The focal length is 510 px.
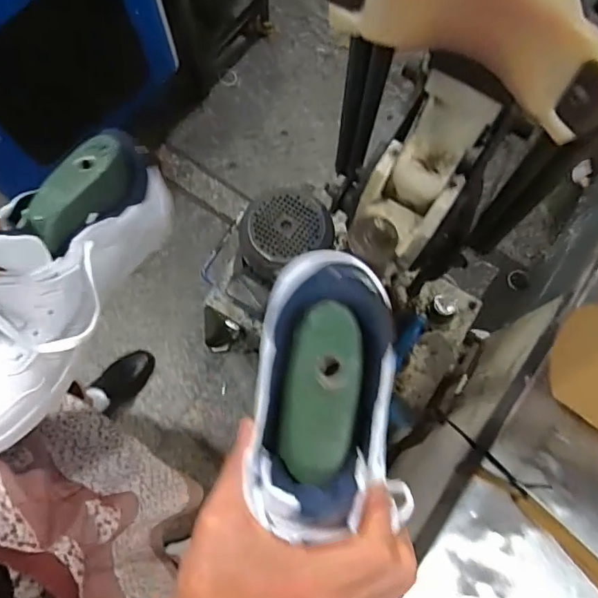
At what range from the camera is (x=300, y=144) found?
1.45 meters

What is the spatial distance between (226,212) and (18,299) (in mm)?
1037

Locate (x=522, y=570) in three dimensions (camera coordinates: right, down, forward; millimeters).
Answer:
(239, 292, 546)

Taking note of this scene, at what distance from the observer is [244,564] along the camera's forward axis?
0.27 meters

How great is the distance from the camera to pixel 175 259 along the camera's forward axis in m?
1.34

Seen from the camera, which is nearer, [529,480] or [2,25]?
[529,480]

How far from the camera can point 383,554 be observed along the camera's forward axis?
10.35 inches

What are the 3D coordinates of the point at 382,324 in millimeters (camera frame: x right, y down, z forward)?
(47, 15, 294)

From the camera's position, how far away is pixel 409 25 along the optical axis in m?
0.37

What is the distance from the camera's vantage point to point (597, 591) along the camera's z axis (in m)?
0.54

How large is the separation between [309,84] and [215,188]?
0.41 meters

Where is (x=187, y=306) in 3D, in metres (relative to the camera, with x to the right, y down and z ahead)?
(-0.287, 0.021, 1.309)

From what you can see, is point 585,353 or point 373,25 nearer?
point 373,25

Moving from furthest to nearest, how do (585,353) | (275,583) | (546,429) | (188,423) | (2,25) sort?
1. (188,423)
2. (2,25)
3. (546,429)
4. (585,353)
5. (275,583)

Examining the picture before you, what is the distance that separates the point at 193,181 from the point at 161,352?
18.19 inches

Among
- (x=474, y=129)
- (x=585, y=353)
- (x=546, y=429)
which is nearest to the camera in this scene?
(x=585, y=353)

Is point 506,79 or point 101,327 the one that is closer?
point 506,79

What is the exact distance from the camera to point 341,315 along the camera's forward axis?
26.4 centimetres

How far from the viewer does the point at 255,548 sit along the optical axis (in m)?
0.28

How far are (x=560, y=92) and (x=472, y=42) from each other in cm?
6.8

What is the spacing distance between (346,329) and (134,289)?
3.736 feet

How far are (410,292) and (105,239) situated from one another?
767 millimetres

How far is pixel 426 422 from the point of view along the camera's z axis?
3.517ft
